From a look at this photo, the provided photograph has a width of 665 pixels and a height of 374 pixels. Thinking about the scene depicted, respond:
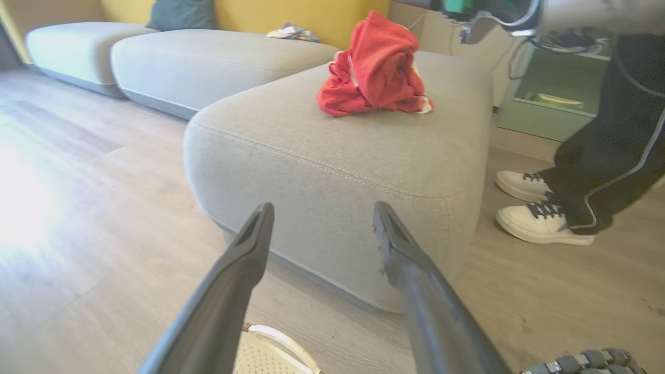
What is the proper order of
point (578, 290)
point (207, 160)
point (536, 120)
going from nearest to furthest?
point (207, 160)
point (578, 290)
point (536, 120)

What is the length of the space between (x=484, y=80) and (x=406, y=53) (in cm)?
50.6

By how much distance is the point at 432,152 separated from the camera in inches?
14.74

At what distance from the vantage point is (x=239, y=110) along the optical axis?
479 millimetres

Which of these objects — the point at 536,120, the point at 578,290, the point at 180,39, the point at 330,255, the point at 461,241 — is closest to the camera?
the point at 461,241

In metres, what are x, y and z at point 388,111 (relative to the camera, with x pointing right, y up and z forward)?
(0.104, 0.124, 0.460)

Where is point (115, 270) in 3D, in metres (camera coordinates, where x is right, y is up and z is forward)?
(-0.505, -0.215, 0.580)

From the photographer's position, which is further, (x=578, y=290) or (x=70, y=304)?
(x=578, y=290)

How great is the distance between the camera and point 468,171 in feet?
1.237

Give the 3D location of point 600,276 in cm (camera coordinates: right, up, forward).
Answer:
(71.3, -25.5, 63.3)

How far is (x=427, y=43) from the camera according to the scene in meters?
1.392

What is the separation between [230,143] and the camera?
44.4 cm

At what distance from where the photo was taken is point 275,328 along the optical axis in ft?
1.644

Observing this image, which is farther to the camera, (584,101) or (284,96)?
(584,101)

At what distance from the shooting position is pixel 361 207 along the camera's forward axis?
35.2 cm

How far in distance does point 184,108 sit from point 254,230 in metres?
1.227

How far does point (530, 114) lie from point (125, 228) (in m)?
1.740

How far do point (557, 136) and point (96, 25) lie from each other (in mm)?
2719

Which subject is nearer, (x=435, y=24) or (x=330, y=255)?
(x=330, y=255)

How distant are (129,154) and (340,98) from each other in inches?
38.34

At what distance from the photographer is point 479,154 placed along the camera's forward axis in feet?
1.400

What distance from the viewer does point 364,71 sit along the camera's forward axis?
0.403m

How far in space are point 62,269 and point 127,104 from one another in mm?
1130
